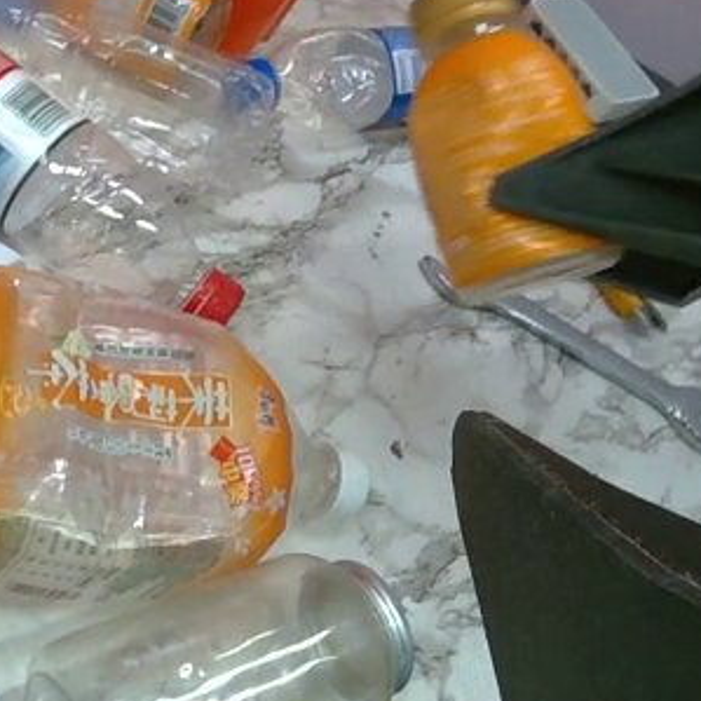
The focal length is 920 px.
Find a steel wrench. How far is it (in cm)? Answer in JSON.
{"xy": [688, 409], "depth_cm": 56.5}
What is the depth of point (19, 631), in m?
0.34
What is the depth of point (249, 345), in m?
0.45
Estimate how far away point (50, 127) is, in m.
0.38
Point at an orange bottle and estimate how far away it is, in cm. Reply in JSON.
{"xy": [500, 104], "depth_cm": 32.9}
